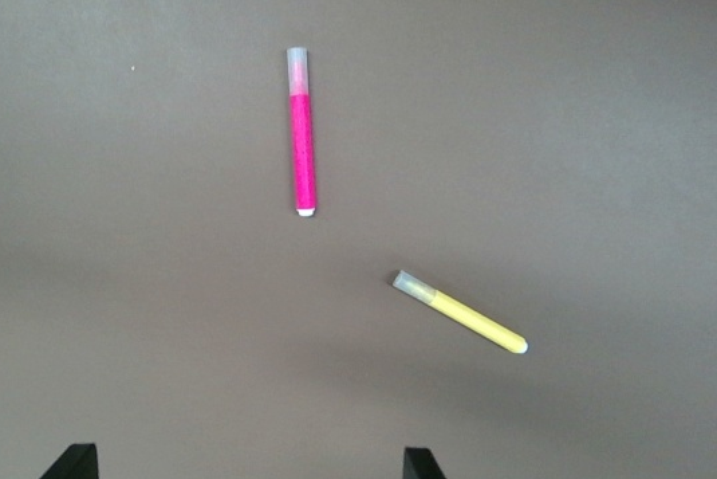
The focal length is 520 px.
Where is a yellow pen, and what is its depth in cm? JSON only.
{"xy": [405, 282], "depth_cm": 45.1}
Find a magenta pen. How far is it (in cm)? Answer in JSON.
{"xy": [298, 67], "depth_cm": 41.1}
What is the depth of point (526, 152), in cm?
42.6
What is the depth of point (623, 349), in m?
0.463
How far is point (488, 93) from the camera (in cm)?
41.7
